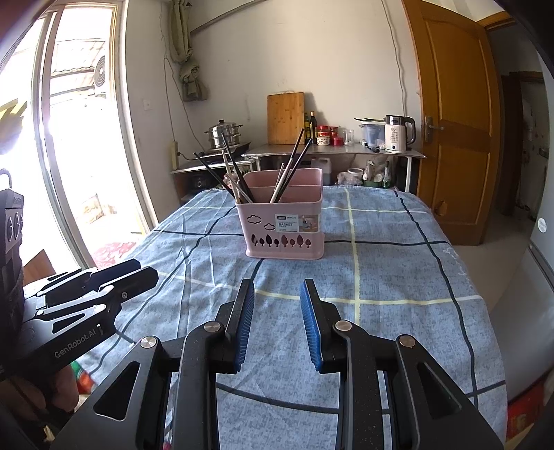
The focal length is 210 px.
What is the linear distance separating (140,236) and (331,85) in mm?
2345

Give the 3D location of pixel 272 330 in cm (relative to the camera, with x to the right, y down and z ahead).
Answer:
(-0.4, 12.8, 25.8)

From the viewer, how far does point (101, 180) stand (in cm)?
260.5

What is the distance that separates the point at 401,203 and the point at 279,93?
1.469 metres

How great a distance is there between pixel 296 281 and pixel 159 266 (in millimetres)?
293

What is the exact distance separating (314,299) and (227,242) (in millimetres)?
379

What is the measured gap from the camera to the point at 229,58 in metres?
1.386

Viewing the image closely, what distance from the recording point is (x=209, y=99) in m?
1.621

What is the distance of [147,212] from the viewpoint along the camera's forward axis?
1.458 metres

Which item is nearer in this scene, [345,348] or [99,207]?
[345,348]

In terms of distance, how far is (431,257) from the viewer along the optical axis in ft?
1.043

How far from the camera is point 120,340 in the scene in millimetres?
238

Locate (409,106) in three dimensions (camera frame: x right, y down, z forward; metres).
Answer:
(1.068, -1.007, 1.234)

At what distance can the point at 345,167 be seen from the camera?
1.650 meters

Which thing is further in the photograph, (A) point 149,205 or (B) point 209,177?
(B) point 209,177

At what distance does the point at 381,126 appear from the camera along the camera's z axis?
1.210 metres

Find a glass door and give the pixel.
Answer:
(62, 156)

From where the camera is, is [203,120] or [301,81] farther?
[203,120]
